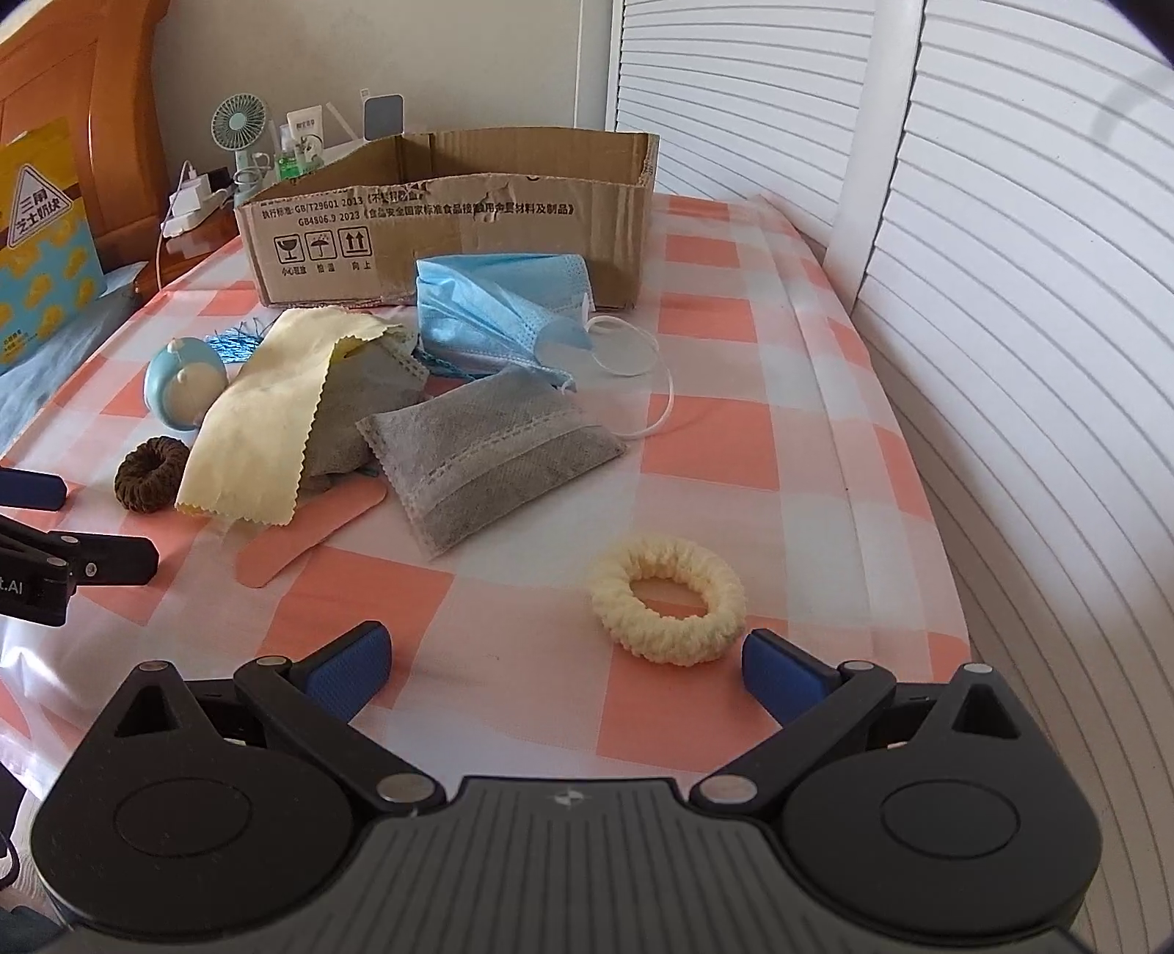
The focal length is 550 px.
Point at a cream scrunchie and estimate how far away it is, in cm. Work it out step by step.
Position in the image: (658, 637)
Endpoints: (589, 590), (745, 610)
Size in pixels = √((745 - 589)² + (610 - 590)²) = 157 px
True size ≈ 4.6 cm
Distance = focal length × true size / size in pixels = 550 × 4.6 / 157 = 16.1 cm
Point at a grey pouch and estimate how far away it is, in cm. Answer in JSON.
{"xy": [462, 459], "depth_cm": 18.9}
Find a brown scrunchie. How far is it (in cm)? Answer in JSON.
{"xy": [148, 478], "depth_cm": 18.3}
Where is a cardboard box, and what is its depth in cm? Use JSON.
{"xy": [340, 233], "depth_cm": 26.7}
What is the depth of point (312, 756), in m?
0.066
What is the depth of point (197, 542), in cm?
17.9
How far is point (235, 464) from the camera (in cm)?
18.1
